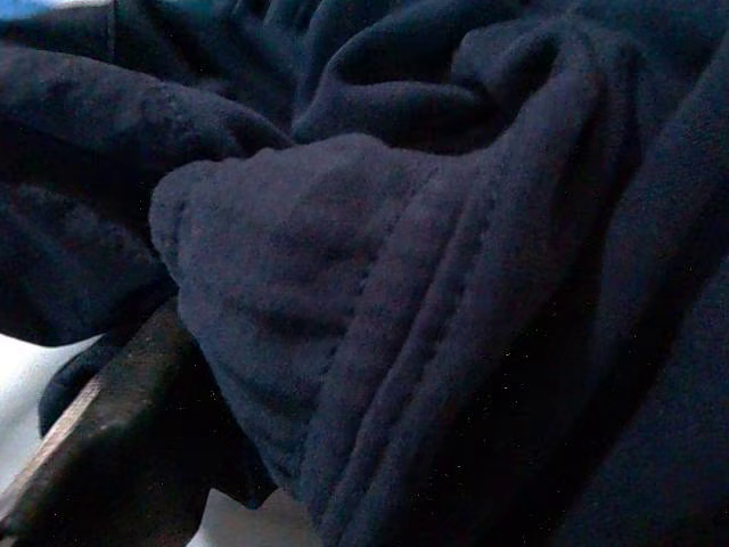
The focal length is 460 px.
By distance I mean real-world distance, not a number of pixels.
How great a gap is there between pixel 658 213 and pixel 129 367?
7.0 centimetres

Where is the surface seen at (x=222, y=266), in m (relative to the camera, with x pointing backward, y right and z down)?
(-0.060, -0.018, -0.001)

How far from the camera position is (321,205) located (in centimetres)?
6.0

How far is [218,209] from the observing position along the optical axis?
0.064m

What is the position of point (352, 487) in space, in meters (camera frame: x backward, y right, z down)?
(-0.055, -0.001, 0.026)

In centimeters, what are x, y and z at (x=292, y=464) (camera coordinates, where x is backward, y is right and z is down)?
(-6.1, -1.0, 2.6)

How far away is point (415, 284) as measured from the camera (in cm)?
5.4

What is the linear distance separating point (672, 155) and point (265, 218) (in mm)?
50

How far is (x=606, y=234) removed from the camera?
0.055 metres

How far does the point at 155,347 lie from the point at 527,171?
5.5 centimetres

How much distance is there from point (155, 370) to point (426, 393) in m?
0.037

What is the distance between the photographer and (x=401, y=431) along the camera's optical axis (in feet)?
0.171

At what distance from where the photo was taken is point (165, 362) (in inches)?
2.50

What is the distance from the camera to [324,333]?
0.182ft

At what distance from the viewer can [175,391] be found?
6.2cm

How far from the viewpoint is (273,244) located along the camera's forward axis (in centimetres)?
5.8

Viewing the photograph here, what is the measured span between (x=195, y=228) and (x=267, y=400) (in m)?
0.026
